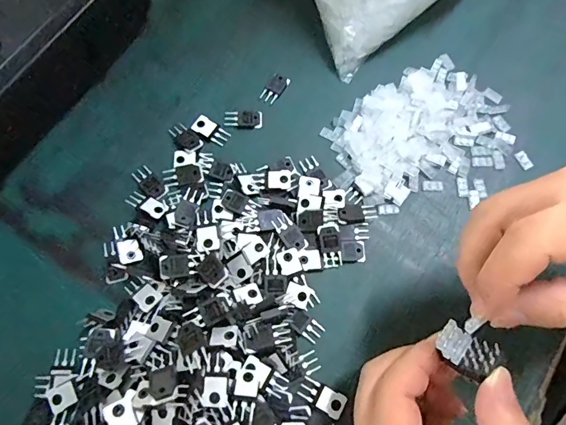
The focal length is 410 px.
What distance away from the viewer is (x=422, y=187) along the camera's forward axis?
0.331 metres

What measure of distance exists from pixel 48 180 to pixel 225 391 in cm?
21.5

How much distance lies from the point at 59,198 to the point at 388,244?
257 mm

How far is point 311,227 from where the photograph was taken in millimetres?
307

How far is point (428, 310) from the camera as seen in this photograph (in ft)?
0.973

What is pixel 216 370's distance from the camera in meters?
0.255

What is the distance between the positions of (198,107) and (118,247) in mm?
133

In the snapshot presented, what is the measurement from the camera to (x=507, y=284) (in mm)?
181

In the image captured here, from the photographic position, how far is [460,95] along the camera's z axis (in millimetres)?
356

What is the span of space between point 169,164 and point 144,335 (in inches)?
5.27

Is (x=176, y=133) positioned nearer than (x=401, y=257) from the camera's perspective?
No

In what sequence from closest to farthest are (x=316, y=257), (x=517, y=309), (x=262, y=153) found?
(x=517, y=309)
(x=316, y=257)
(x=262, y=153)

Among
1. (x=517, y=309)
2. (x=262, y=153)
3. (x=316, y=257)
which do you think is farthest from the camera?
(x=262, y=153)

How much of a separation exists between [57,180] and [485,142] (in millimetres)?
349

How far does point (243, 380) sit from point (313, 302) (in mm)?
72

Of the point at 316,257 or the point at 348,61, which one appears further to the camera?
the point at 348,61

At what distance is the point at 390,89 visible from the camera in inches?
13.95

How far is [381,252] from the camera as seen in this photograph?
1.017ft

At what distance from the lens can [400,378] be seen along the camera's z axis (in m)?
0.217

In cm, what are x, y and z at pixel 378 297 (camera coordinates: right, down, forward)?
(7.0, 6.2, 30.1)

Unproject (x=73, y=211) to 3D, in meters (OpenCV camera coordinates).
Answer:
(-0.162, -0.001, 0.319)

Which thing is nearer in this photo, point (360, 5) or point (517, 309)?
point (517, 309)

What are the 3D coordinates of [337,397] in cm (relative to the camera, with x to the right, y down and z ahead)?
(3.6, 12.2, 27.2)
